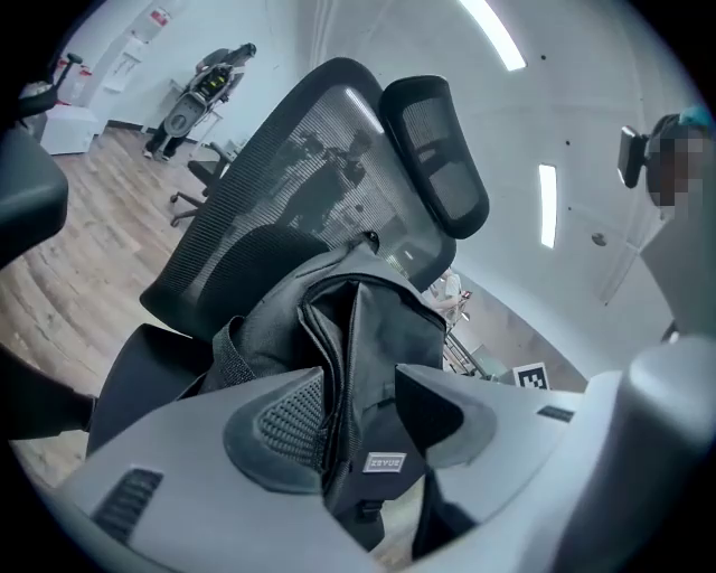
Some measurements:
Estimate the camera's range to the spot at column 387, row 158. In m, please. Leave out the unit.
0.265
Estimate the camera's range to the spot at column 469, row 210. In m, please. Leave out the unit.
0.352
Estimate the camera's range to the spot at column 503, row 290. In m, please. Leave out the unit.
2.699
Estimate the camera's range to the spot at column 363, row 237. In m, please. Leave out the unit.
0.290
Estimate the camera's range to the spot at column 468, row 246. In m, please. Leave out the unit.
3.560
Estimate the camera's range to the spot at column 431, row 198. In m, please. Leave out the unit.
0.343
